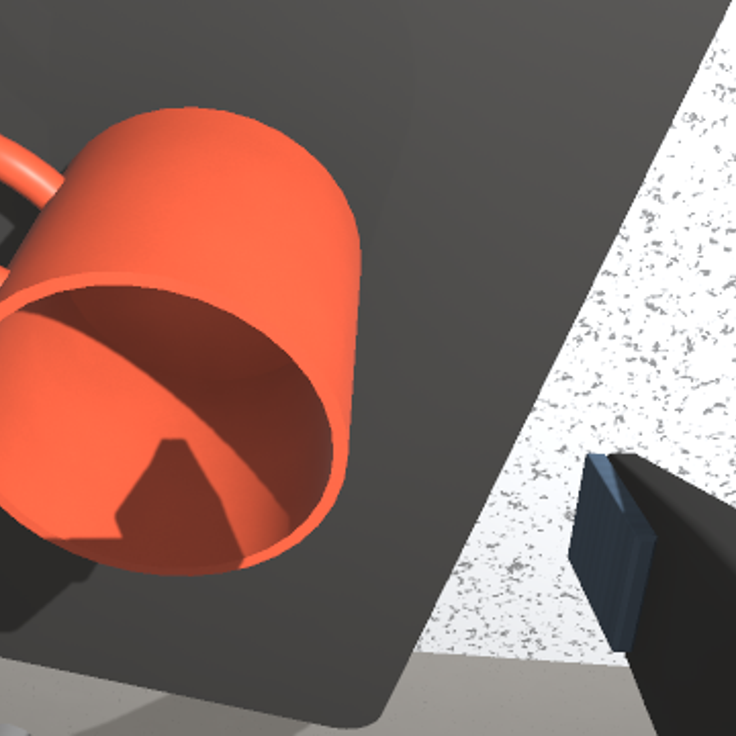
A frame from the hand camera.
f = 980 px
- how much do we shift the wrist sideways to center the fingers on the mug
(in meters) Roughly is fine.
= left: 0.04
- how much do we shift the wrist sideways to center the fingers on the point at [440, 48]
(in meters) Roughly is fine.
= right: 0.04
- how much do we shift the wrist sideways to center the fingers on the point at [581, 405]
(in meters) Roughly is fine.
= right: 0.09
